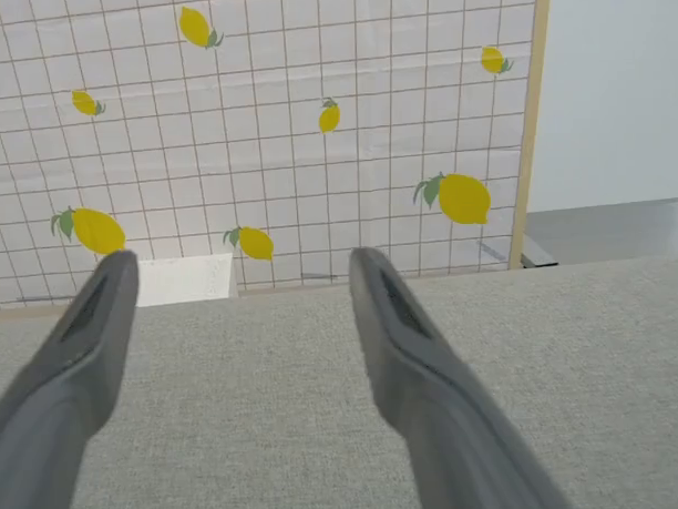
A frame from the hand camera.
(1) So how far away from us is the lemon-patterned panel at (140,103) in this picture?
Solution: 77.6 centimetres
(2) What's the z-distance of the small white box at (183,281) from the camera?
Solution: 84.1 centimetres
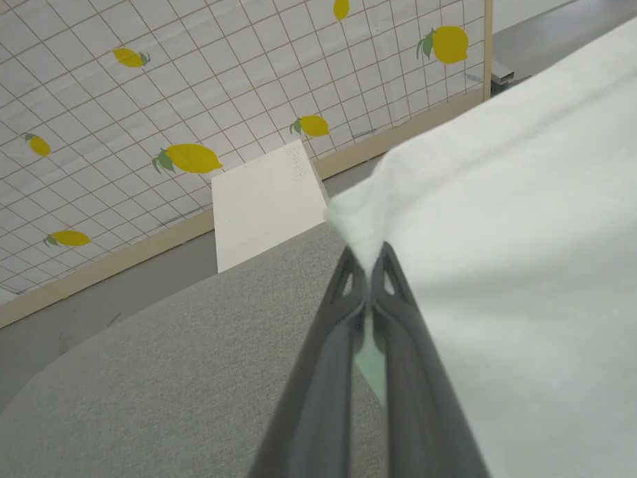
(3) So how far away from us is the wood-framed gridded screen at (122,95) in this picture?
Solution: 62.6 centimetres
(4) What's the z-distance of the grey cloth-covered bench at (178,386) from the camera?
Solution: 26.6 centimetres
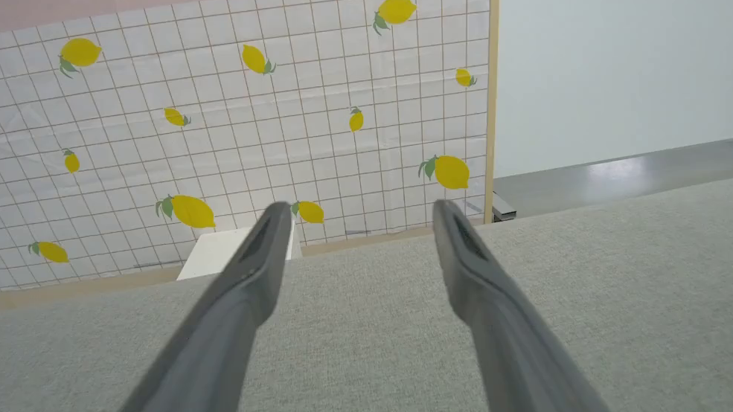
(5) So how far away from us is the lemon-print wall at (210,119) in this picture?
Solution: 73.2 centimetres
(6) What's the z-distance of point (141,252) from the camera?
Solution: 84.5 centimetres
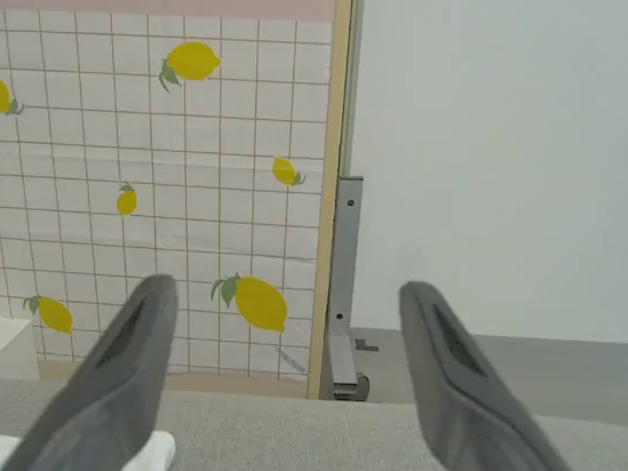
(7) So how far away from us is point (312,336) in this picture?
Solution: 90.7 centimetres
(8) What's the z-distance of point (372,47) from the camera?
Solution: 95.6 centimetres
